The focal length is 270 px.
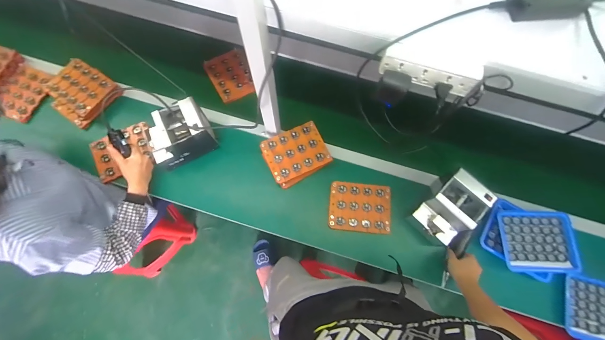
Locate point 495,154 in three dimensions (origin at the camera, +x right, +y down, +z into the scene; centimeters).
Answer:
(75.0, -6.1, 106.0)

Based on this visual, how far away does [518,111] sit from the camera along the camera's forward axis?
0.929m

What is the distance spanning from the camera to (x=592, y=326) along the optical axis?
0.789 m

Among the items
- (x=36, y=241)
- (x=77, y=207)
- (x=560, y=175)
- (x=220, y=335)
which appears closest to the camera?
(x=36, y=241)

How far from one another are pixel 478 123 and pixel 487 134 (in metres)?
0.054

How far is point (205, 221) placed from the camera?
1607 mm

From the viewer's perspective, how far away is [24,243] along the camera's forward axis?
0.570 m

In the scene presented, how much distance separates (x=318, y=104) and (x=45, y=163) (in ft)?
2.872

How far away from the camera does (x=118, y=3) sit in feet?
3.276

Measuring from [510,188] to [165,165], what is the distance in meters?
1.327

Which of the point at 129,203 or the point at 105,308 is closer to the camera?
the point at 129,203

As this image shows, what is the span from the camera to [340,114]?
108.5 cm

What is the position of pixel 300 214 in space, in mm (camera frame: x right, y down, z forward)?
(-7, 170, 1044)

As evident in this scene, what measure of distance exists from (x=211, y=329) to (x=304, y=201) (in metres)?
1.011

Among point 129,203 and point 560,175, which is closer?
point 129,203

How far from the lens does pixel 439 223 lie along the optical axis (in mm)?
787

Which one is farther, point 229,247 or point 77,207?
point 229,247

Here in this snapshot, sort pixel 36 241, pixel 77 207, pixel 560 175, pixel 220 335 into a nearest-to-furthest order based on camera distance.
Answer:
pixel 36 241 < pixel 77 207 < pixel 560 175 < pixel 220 335

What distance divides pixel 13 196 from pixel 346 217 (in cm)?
80.9

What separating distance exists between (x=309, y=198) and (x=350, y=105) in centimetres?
38.7

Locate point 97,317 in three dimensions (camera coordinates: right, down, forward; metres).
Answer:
(-1.151, 0.826, 1.533)

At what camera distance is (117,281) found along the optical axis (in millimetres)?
1579

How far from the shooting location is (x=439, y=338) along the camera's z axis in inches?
11.30
